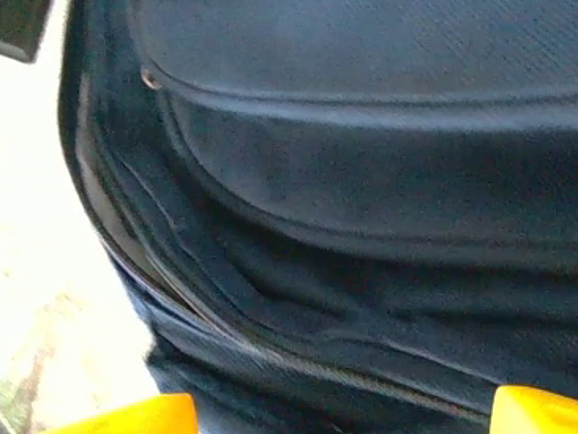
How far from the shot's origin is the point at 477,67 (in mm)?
108

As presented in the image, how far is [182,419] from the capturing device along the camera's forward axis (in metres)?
0.09

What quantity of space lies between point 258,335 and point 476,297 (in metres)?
0.06

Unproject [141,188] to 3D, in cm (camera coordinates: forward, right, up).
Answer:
(17.5, -4.0, 0.8)

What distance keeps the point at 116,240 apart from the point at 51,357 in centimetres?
16.0

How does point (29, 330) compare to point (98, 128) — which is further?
point (29, 330)

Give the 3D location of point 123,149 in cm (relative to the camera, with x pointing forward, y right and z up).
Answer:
(18.1, -4.7, 2.0)

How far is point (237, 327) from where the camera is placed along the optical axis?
0.516 feet

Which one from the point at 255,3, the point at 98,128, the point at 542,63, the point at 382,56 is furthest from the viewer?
the point at 98,128

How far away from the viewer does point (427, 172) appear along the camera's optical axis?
0.12 metres

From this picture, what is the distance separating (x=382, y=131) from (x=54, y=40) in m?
0.28

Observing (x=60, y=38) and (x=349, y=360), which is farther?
(x=60, y=38)

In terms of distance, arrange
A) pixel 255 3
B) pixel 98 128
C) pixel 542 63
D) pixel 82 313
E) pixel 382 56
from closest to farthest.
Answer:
pixel 542 63 < pixel 382 56 < pixel 255 3 < pixel 98 128 < pixel 82 313

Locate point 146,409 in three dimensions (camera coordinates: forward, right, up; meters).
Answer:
(0.088, -0.019, -0.026)

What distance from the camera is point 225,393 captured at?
0.606 feet

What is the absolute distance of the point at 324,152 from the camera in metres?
0.14

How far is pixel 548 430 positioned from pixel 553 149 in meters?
0.05

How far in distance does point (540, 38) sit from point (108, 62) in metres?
0.13

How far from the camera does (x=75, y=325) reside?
306 mm

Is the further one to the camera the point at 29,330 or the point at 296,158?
the point at 29,330

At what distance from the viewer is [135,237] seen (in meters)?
0.18

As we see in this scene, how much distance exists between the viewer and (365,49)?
0.409 ft

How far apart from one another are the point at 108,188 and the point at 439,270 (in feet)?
0.33
